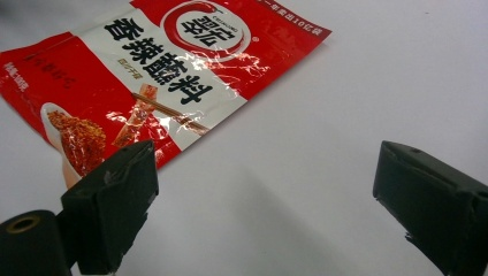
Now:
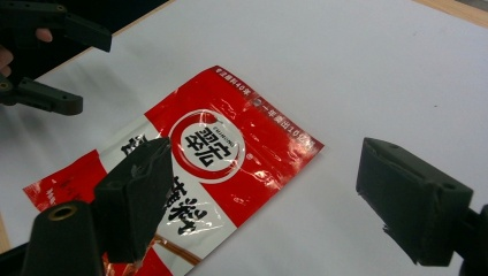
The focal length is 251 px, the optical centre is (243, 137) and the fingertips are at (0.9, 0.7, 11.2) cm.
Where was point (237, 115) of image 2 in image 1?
[238, 7]
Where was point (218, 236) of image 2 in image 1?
[226, 108]
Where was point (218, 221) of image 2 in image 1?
[224, 95]
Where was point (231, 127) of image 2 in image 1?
[233, 16]
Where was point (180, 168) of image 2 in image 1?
[178, 49]
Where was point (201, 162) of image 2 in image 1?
[203, 43]
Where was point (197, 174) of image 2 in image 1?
[198, 53]
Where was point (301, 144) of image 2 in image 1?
[307, 32]
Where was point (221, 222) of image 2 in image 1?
[228, 96]
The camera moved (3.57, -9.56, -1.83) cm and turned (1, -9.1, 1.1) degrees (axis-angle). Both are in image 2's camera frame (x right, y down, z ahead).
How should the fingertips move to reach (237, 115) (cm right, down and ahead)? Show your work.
In image 1: (238, 7)
Lens distortion: small
Corrected for the turn = (238, 7) rotated by (-1, 9.1, -1.1) degrees = (275, 11)
Disparity in y = 11 - 115 = -104 px
Pixels from centre = 11 - 137 = -126 px
Depth = (focal length * move down - pixels from centre * move ahead) / disparity = (251 * (-9.56) - (-126) * (-1.83)) / (-104) = (-2399.56 - 230.58) / (-104) = -2630.14 / (-104) = 25.3 cm
Right of the camera = (x - centre x) * depth / focal length = (237 - 243) * 25.3 / 251 = -0.6 cm
Down from the camera = (y - centre y) * depth / focal length = (115 - 137) * 25.3 / 251 = -2.2 cm
Offset = (right, down, depth) - fingertips = (-0.6, -2.2, 25.3) - (0.9, 0.7, 11.2) = (-1.5, -2.9, 14.1) cm
Is that point where the fingertips would close? no
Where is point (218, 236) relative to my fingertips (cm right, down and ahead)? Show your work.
In image 1: (226, 108)
Lens distortion: small
Corrected for the turn = (226, 108) rotated by (-1, 9.1, -1.1) degrees = (265, 112)
Disparity in y = 112 - 236 = -124 px
Pixels from centre = 112 - 137 = -25 px
Depth = (focal length * move down - pixels from centre * move ahead) / disparity = (251 * (-9.56) - (-25) * (-1.83)) / (-124) = (-2399.56 - 45.75) / (-124) = -2445.31 / (-124) = 19.7 cm
Right of the camera = (x - centre x) * depth / focal length = (218 - 243) * 19.7 / 251 = -2.0 cm
Down from the camera = (y - centre y) * depth / focal length = (236 - 137) * 19.7 / 251 = 7.8 cm
Offset = (right, down, depth) - fingertips = (-2.0, 7.8, 19.7) - (0.9, 0.7, 11.2) = (-2.9, 7.1, 8.5) cm
Is that point where the fingertips would close? no
